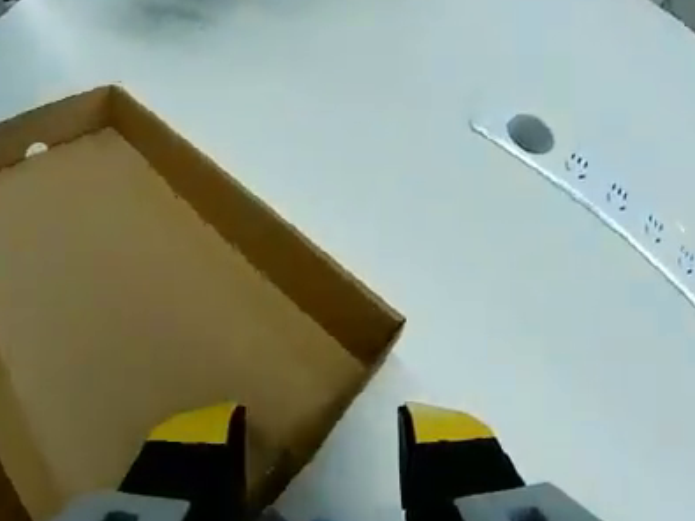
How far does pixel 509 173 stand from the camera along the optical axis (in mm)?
243

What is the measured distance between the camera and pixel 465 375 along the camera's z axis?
0.637ft

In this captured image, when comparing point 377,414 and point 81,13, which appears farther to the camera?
point 81,13

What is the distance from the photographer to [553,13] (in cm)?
33.1

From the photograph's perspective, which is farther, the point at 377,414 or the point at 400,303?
the point at 400,303

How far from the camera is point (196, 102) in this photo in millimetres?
291

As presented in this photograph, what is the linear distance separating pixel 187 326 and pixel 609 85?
1.400 feet

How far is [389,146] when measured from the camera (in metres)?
0.256

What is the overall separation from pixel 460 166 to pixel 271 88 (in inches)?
6.71

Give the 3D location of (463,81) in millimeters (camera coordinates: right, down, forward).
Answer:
(102, -151, 281)

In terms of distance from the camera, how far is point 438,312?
209 mm

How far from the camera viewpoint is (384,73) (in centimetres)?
28.8

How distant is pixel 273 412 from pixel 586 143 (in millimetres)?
301

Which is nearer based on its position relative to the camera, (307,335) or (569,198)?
(307,335)

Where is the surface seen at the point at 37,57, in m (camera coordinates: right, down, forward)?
(-0.538, -0.355, 0.403)

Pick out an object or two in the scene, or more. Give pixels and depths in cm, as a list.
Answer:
- power strip (618, 208): 22.6 cm
- table (461, 57): 29.4 cm
- shoe box (109, 307): 17.6 cm

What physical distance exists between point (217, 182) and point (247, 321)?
0.271 feet

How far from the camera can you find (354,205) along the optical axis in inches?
9.42
